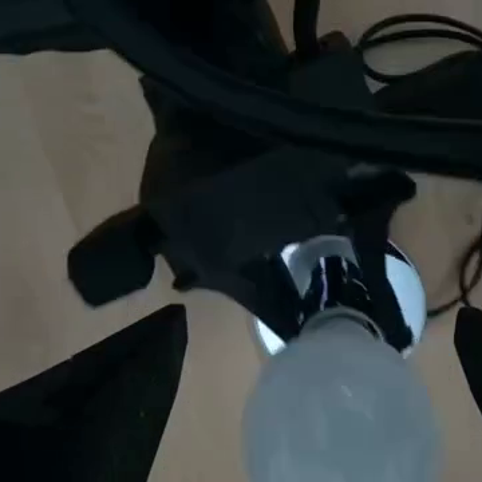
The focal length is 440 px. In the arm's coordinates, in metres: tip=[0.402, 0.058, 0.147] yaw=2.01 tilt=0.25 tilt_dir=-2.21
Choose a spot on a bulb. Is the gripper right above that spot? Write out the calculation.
Bulb: at (338, 413)
Going straight down, the gripper lands at: (326, 244)
Gap right in the picture ≈ 0.006 m
Gap up in the picture ≈ -0.028 m
Picture right, in the arm's axes = (cos(yaw), sin(yaw)) = (cos(2.01), sin(2.01)) = (-0.425, 0.905)
Picture up, in the arm's axes = (-sin(yaw), cos(yaw)) = (-0.905, -0.425)
Move = gap right * picture right + gap up * picture up = 0.006 * (-0.425, 0.905) + (-0.028) * (-0.905, -0.425) = (0.023, 0.017) m
Target = tip + move = (0.402, 0.058) + (0.023, 0.017) = (0.425, 0.075) m
Distance to move = sqrt(0.023^2 + 0.017^2) = 0.029 m
Lined up (within 0.02 m)? 0.029 >= 0.02, so no
